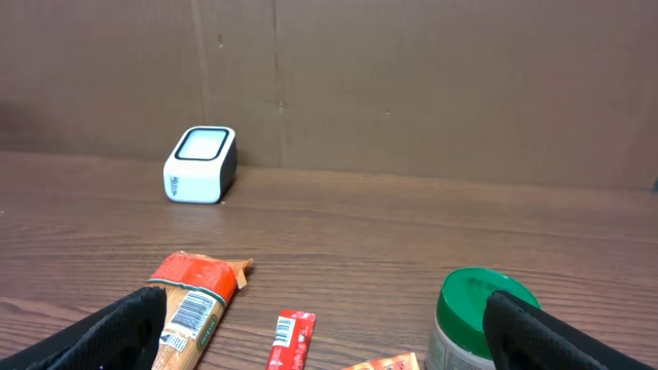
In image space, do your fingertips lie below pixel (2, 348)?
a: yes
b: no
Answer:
b
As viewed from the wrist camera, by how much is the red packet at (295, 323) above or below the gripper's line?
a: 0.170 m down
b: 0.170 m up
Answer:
a
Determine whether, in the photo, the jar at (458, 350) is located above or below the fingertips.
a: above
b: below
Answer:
b
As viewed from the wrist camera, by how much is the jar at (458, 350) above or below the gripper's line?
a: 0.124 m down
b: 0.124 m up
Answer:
a
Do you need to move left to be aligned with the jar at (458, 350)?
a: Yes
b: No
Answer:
b
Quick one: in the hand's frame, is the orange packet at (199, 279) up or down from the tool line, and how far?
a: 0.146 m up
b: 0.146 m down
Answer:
b
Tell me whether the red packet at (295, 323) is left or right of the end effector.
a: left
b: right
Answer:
a
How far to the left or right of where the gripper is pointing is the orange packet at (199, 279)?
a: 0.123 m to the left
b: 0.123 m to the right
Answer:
a
